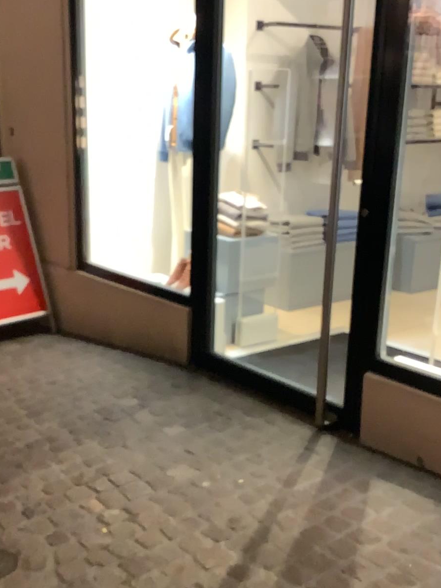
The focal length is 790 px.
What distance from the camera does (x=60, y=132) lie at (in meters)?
4.82

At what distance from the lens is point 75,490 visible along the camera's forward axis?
2962mm

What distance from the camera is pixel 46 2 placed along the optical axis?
4838 mm

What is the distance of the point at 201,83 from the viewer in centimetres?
384

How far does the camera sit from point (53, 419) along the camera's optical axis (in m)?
3.64

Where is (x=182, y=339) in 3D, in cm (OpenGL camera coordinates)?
(-21, -24, -427)

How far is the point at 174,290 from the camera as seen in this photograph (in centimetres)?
439

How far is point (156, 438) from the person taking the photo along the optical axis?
3419 millimetres

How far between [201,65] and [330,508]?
7.05ft

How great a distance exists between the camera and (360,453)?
3.24m

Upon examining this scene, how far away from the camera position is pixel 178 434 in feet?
11.3

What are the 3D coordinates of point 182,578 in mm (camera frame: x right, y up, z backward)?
(-115, -868, -2392)

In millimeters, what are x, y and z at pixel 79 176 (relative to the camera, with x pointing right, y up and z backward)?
(-870, 724, -4850)
